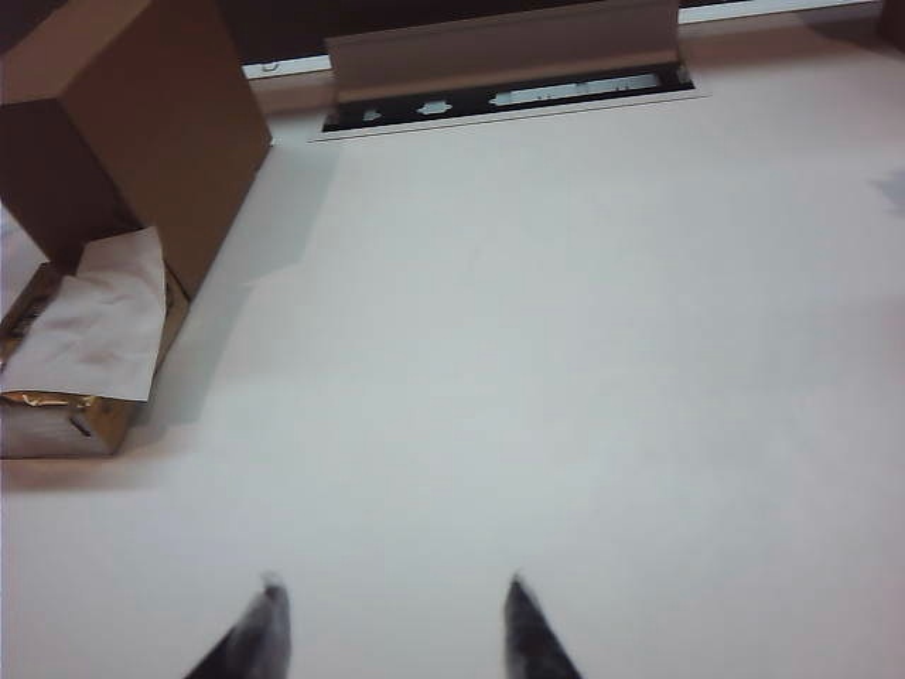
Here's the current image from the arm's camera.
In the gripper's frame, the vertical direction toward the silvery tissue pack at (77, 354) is down.
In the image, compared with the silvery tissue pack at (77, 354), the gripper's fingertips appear lower.
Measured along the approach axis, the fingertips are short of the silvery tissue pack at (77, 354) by 27.5 cm.
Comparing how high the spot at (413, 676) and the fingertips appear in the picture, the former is lower.
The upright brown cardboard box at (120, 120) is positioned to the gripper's left.
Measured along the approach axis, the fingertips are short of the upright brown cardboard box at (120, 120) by 38.4 cm.
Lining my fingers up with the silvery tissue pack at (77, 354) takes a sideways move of 23.9 cm left.
